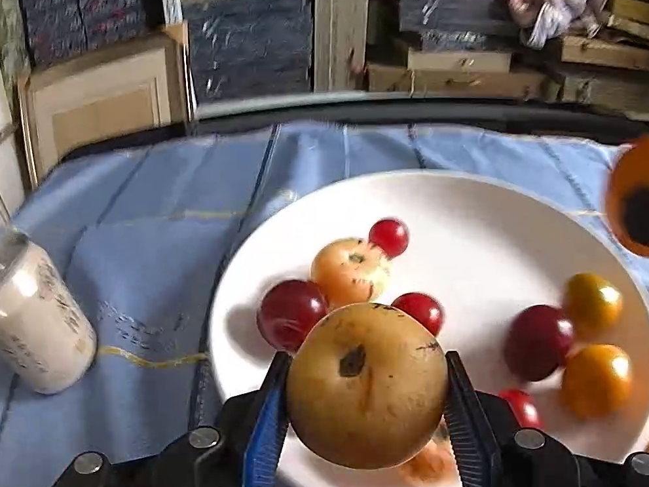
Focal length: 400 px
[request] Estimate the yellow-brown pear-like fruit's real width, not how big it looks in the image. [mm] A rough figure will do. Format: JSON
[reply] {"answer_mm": 41}
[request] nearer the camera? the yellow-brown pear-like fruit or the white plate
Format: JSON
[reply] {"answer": "yellow-brown pear-like fruit"}
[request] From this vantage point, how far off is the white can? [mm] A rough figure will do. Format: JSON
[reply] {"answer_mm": 162}
